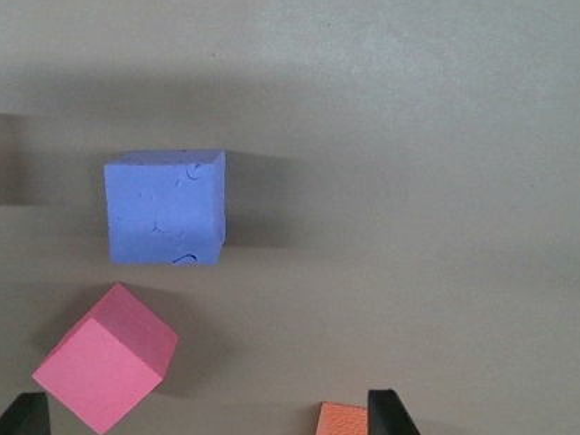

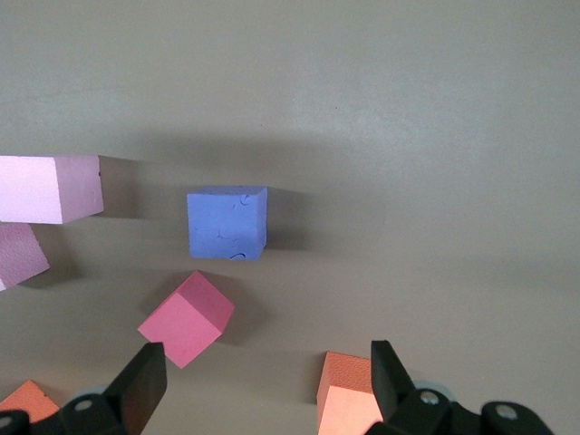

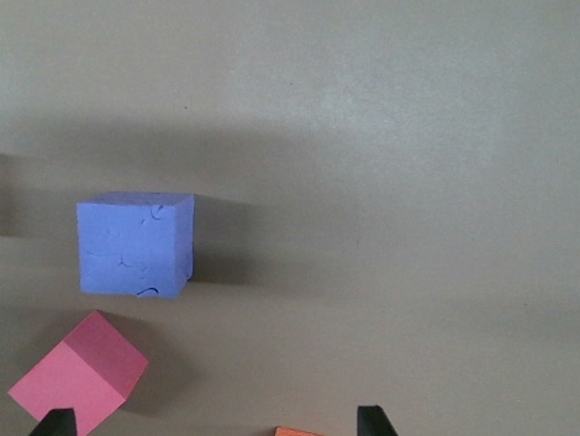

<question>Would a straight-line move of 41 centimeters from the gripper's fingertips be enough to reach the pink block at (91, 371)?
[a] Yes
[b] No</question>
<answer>a</answer>
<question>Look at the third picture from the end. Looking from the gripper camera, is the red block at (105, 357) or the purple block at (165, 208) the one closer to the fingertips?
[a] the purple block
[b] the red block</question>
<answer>a</answer>
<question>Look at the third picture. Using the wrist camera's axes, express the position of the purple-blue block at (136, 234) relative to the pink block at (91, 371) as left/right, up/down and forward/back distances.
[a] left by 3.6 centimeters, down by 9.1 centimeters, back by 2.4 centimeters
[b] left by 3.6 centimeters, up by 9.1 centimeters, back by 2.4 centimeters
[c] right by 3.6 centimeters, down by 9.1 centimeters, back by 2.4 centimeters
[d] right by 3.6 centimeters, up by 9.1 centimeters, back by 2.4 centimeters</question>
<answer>d</answer>
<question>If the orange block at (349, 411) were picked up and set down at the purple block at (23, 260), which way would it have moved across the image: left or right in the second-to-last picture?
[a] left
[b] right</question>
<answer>a</answer>
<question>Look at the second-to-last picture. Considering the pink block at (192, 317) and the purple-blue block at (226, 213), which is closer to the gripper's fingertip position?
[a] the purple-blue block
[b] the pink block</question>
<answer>a</answer>
